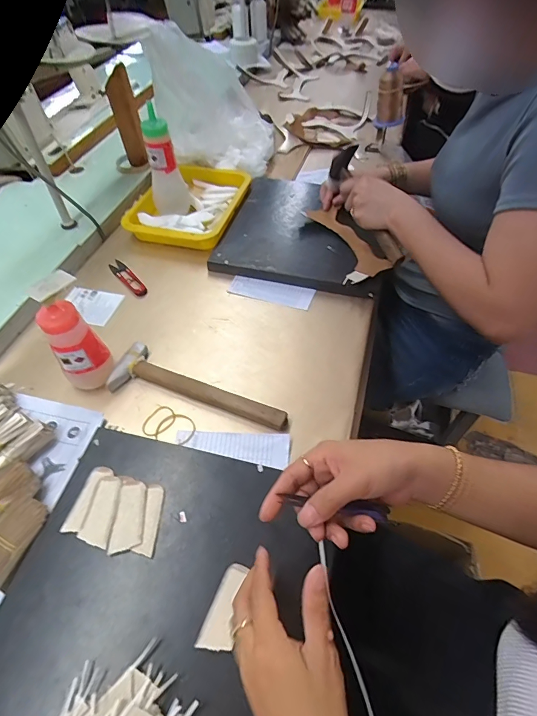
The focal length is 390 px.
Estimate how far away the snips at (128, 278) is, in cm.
68.8
